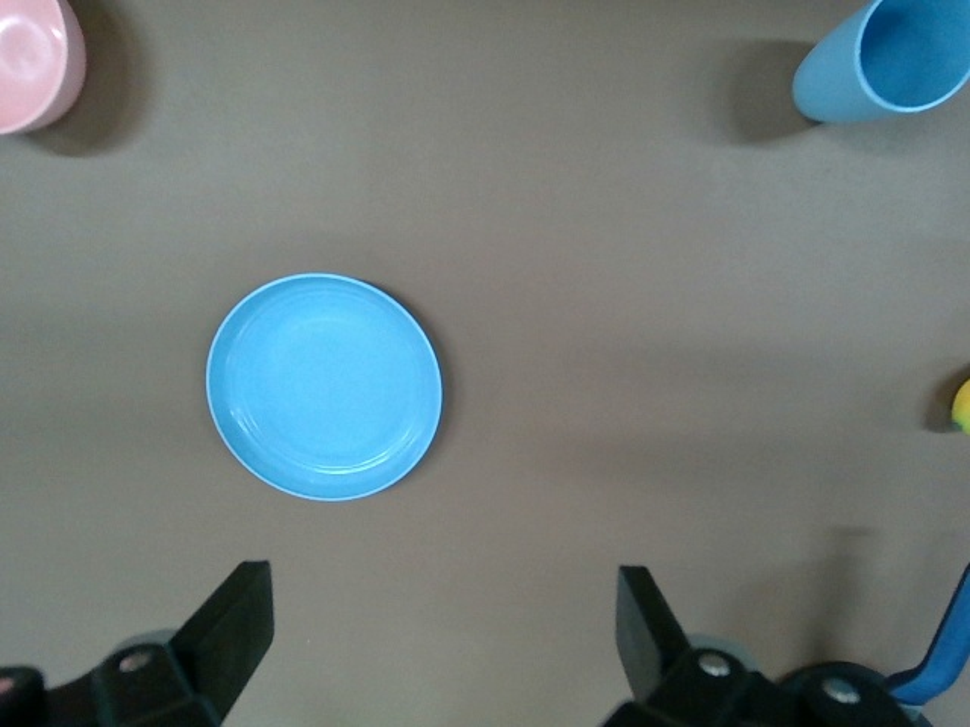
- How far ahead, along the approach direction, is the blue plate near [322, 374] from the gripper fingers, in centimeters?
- 35cm
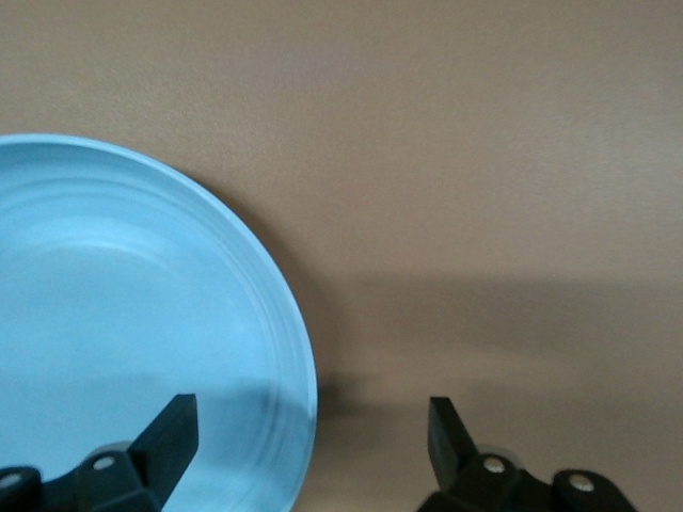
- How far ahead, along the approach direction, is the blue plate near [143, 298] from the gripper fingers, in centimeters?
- 2cm
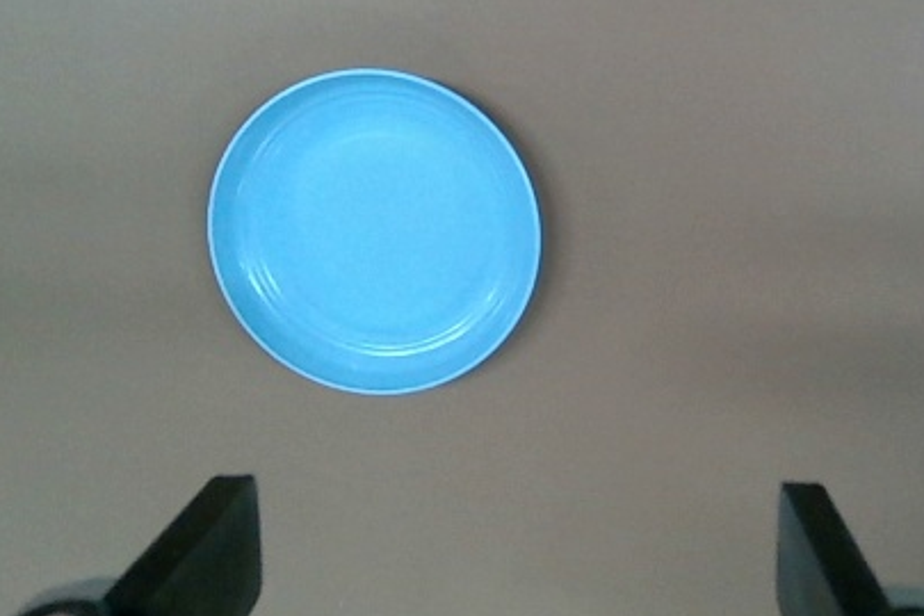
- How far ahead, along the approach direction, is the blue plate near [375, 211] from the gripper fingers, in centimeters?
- 38cm
